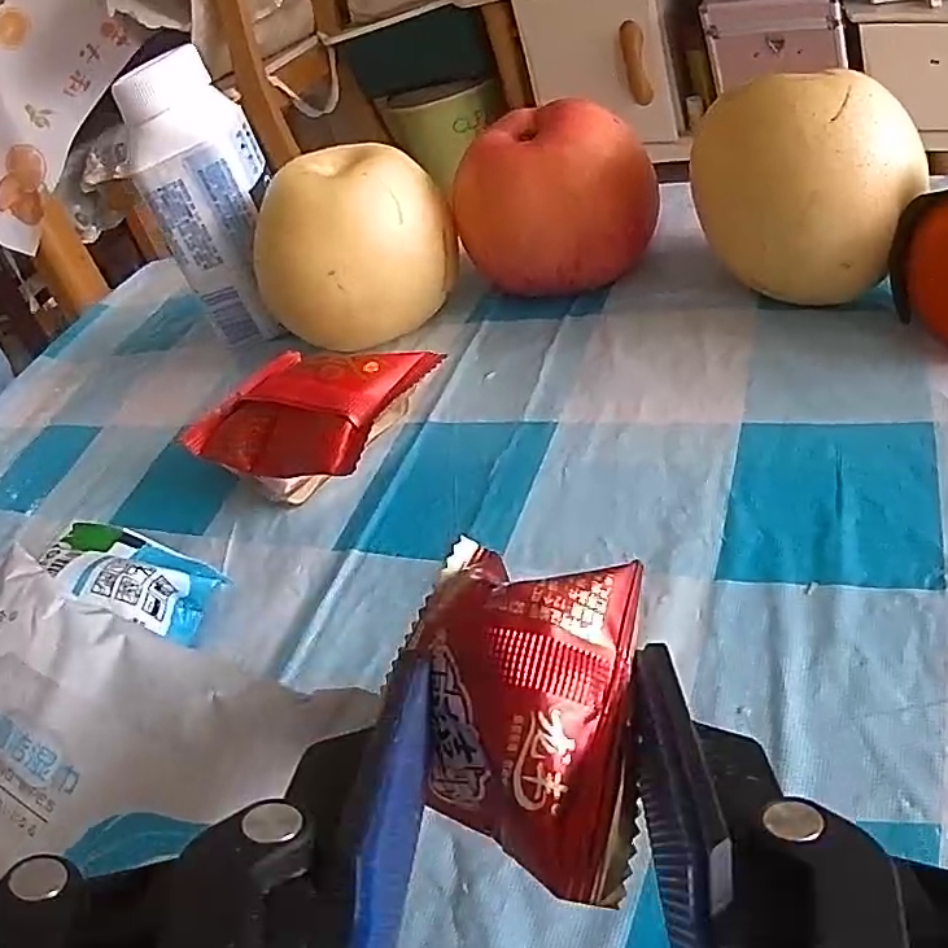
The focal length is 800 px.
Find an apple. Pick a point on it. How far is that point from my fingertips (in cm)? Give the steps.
Where the fingertips would meet: pixel (539, 689), depth ≈ 12.9 cm
Apple: pixel (555, 195), depth ≈ 26.1 cm
Ahead = object depth − fingertip depth = 26.1 − 12.9 = 13.2 cm
Right of the fingertips ≈ 0.7 cm
Down from the fingertips ≈ -13.1 cm
Total distance = √(ahead² + right² + down²) = √(13.2² + 0.7² + (-13.1)²) = 18.6 cm
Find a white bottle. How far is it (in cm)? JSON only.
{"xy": [195, 160], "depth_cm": 28.0}
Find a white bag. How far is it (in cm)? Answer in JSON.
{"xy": [43, 715], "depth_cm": 15.1}
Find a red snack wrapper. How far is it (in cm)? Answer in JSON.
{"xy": [302, 416], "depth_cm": 22.5}
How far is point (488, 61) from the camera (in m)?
1.315
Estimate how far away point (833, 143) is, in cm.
20.8
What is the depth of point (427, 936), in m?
0.137
